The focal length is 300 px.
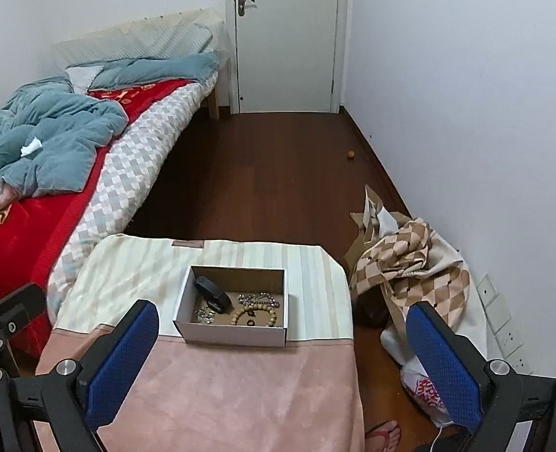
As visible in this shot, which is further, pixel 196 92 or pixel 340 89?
pixel 340 89

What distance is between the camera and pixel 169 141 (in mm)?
1149

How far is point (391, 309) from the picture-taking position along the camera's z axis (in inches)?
29.61

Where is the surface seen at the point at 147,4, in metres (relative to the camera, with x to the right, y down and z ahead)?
(-1.013, -1.691, 1.671)

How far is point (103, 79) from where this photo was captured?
1.72 m

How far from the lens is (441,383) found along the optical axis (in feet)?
0.26

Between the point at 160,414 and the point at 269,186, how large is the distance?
133.9 centimetres

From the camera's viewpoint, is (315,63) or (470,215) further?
(315,63)

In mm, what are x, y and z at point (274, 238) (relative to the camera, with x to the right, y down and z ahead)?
(-14, 53, 1315)

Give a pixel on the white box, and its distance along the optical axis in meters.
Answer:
(230, 332), 0.447 meters

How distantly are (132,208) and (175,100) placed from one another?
2.671 feet

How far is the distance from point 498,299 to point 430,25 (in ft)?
3.42

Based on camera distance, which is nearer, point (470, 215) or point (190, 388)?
point (190, 388)

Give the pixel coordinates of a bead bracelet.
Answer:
(256, 316)

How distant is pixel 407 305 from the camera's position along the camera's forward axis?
80.1cm

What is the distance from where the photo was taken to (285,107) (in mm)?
2412

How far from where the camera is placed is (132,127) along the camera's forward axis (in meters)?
1.07

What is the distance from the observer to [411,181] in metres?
1.29

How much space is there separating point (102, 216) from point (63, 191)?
0.18m
